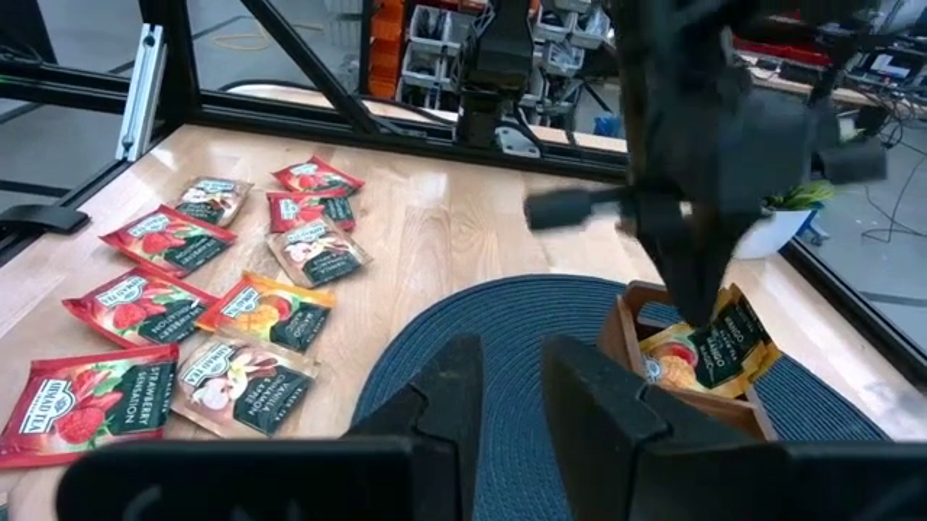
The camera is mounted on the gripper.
The packet seen at (94,398), left or right of the fingertips, and how much? left: 0.213 metres
Would the gripper still be short of the packet seen at (94,398) after advancing 0.3 metres in the direction it points? True or false? false
In its own camera frame, must the tool tip rise or drop to point straight at the packet seen at (94,398)? down
